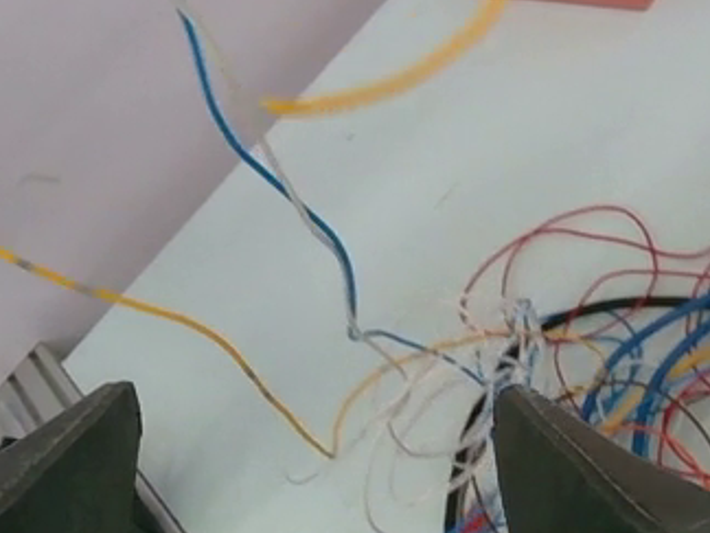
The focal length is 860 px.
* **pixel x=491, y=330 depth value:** 22 in
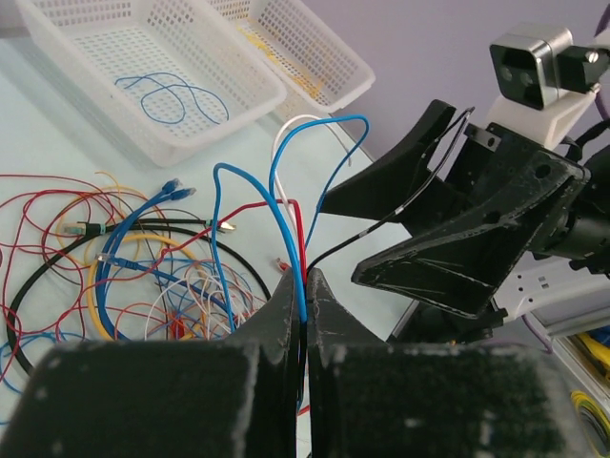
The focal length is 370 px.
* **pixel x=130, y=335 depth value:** 16 in
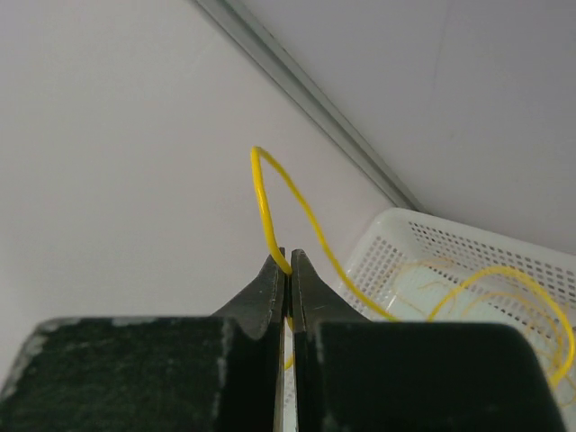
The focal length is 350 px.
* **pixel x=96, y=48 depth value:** 13 in
